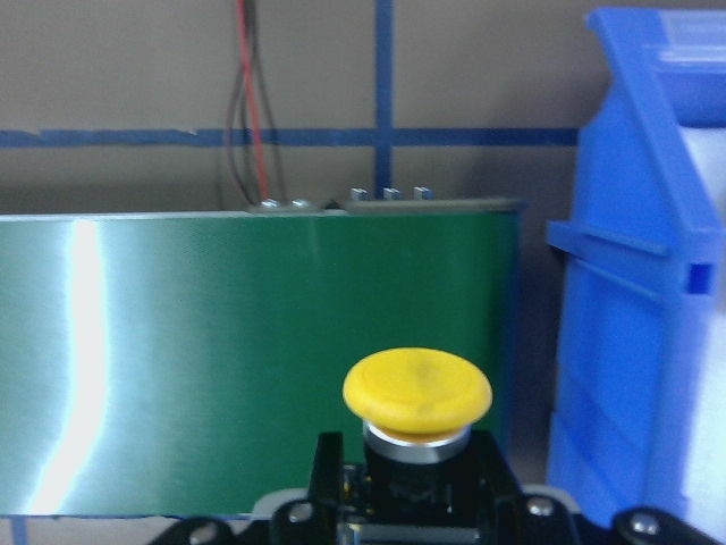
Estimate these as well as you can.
<question>I'd like the distance from the camera to the surface at column 315, row 334. Roughly is fine. Tell me briefly.</question>
<answer>It's about 10 in away.</answer>
<question>camera to the surface at column 651, row 287 distance pls
Roughly is fine. Tell me briefly.</question>
<answer>Looks like 8 in.</answer>
<question>Would you say the surface at column 45, row 260 sits under 20 in away from the camera?</question>
<answer>Yep</answer>
